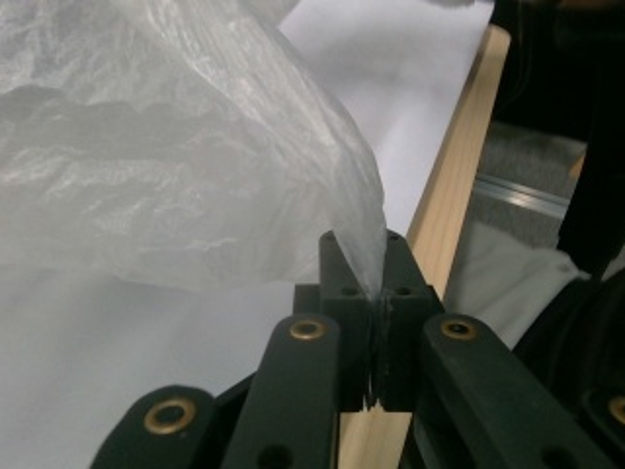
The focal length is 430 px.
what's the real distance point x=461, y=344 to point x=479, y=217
124.4 centimeters
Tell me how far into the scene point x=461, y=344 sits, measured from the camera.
6.8 centimeters
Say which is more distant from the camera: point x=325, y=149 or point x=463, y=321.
point x=325, y=149
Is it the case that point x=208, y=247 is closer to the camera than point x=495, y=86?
yes
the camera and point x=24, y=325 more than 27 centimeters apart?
no
